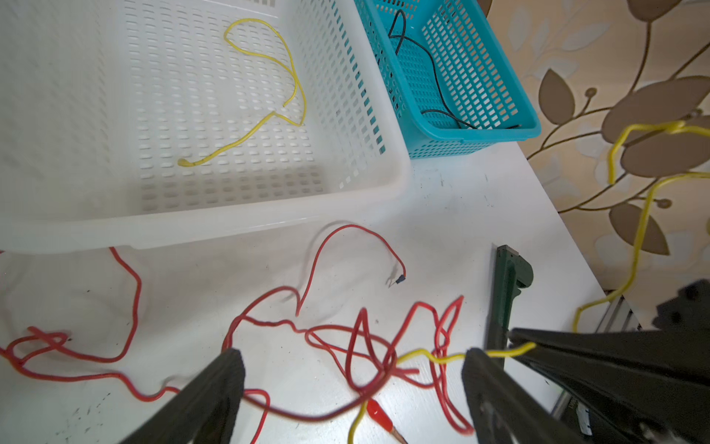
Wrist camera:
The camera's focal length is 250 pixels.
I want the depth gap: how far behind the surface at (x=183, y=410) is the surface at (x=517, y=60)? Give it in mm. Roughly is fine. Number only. 499
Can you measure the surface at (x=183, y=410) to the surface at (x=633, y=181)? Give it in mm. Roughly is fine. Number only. 719
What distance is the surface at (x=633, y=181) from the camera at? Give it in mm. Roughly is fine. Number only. 473
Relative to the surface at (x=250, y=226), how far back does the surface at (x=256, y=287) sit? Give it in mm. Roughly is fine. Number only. 83
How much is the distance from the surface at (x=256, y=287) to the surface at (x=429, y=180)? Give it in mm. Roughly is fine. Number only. 285
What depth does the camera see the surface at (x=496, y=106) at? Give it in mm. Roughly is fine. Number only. 412
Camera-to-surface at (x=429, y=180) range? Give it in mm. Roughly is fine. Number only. 386
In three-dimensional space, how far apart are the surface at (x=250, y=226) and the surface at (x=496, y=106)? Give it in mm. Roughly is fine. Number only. 437
